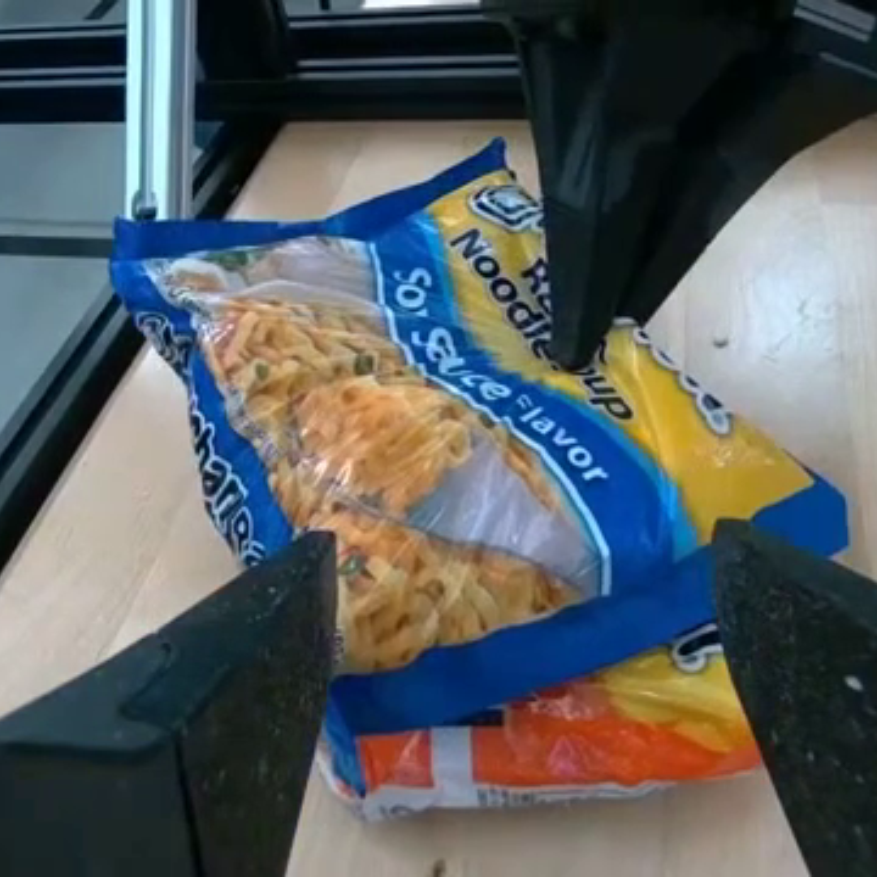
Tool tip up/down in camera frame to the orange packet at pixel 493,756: down
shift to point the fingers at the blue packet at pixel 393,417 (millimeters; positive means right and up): [-20, 8]
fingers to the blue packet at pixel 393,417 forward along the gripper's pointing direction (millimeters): 43
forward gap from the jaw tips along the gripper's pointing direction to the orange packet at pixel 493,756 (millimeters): 18
